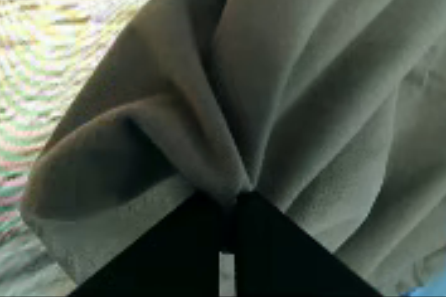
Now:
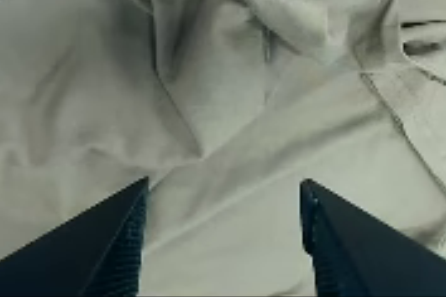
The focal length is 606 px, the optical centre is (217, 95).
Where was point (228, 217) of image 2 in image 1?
out of view
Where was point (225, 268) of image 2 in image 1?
out of view
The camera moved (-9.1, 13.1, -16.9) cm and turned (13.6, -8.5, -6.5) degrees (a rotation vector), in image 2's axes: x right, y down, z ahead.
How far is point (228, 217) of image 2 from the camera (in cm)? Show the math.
In image 1: out of view, so can't triangulate
Estimated depth: about 39.4 cm
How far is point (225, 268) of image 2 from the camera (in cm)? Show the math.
In image 1: out of view, so can't triangulate
Estimated depth: about 40.9 cm
